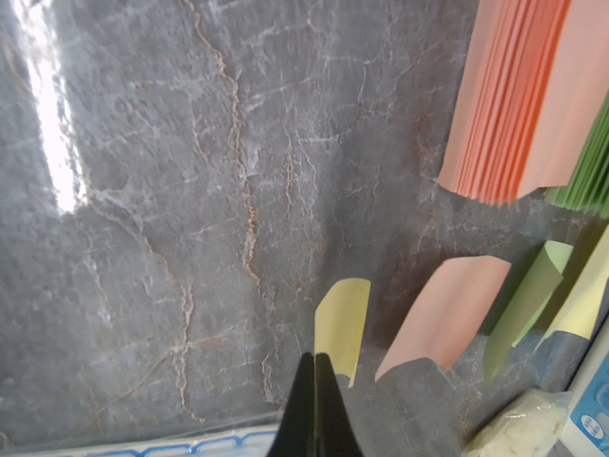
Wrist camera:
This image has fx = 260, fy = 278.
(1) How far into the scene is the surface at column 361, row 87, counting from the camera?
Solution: Maybe 3.8 in.
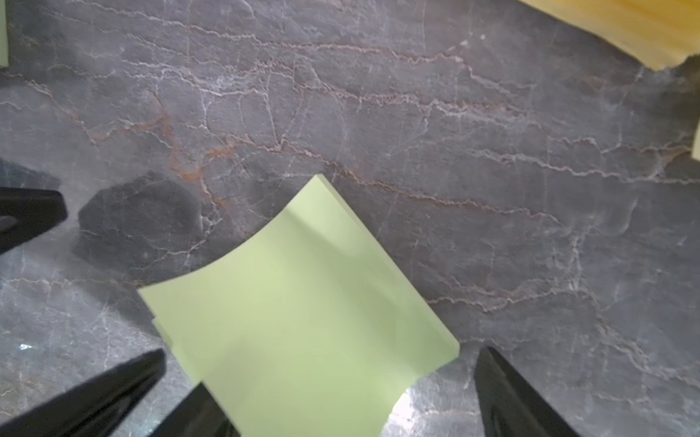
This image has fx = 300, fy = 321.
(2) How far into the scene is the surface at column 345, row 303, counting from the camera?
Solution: Maybe 4.8 in.
